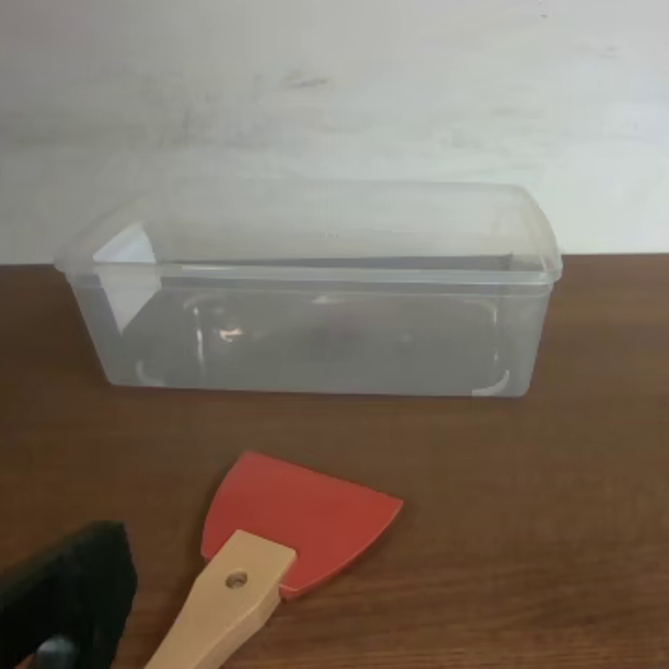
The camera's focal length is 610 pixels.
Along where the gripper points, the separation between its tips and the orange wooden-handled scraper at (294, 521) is 6 in.
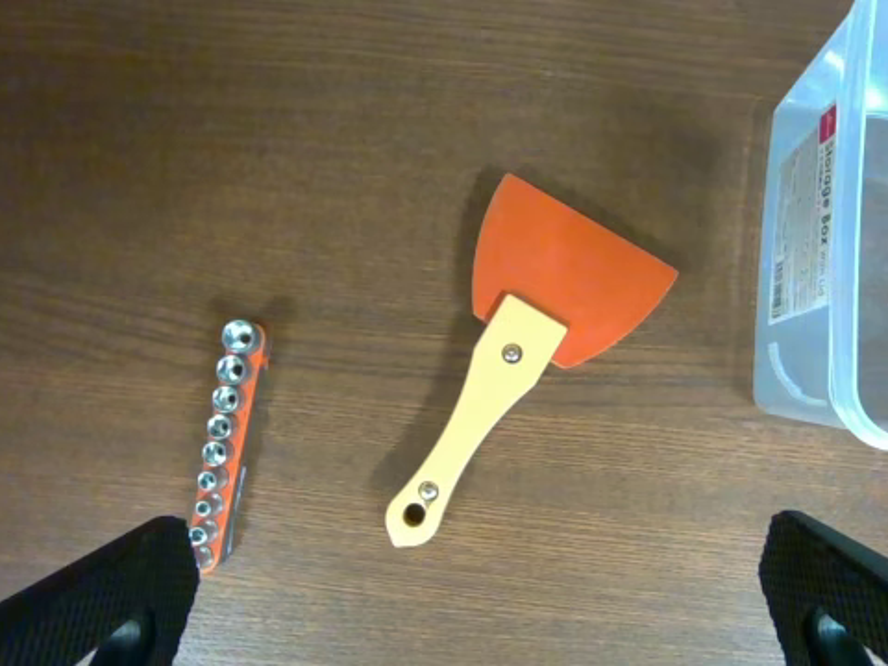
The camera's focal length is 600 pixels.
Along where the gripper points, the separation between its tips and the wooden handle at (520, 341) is 7 in.
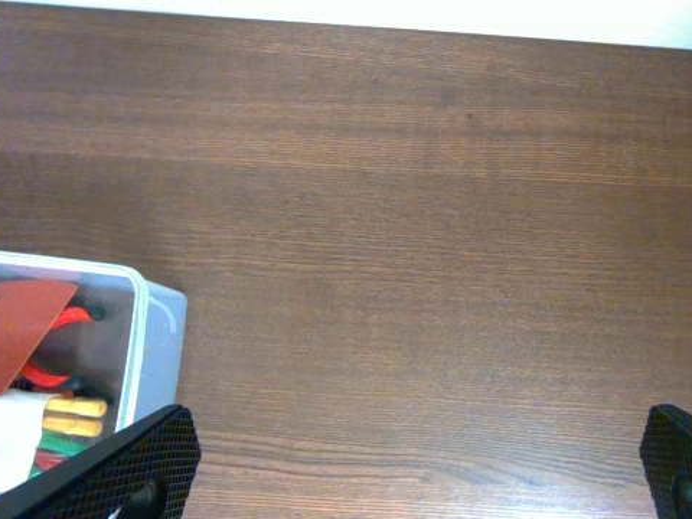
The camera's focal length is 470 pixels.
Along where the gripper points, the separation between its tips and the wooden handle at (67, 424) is 8 in.
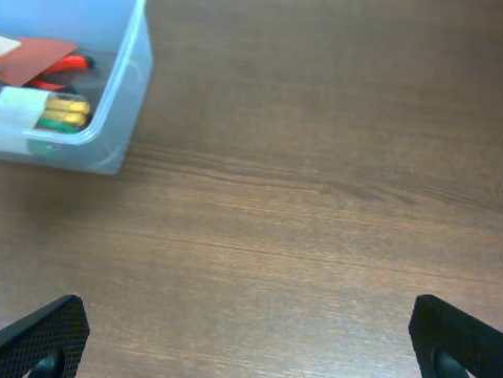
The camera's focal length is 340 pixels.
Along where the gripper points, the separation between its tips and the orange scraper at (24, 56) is 13 in.
